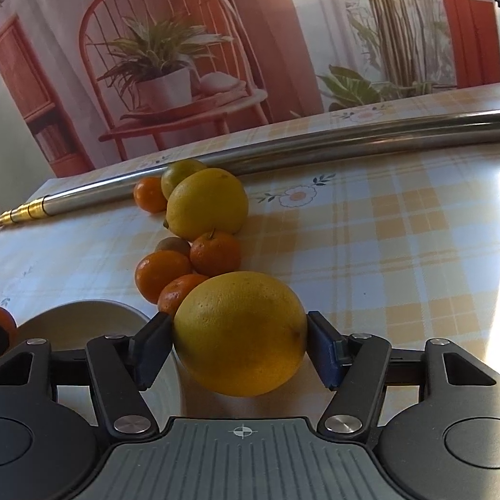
the big yellow fruit width estimate - 47 millimeters
